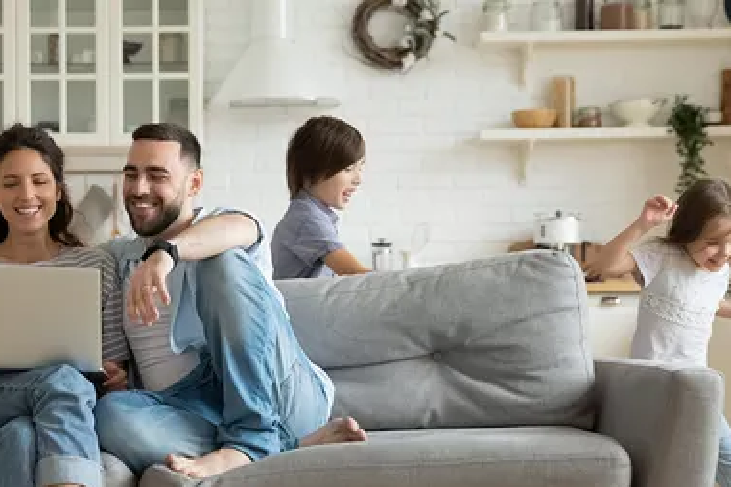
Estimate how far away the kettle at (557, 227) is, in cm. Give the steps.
Edges: (533, 230), (580, 230)
True span ≈ 19.8 cm
Span in pixels = 580 - 533 = 47 px
Focal length ≈ 1380 px
Depth = focal length · true span / span in pixels = 1380 · 19.8 / 47 = 581.4 cm
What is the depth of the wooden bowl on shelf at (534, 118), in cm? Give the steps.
Edges: (511, 118), (557, 118)
True span ≈ 20.1 cm
Span in pixels = 557 - 511 = 46 px
Depth = focal length · true span / span in pixels = 1380 · 20.1 / 46 = 603.0 cm
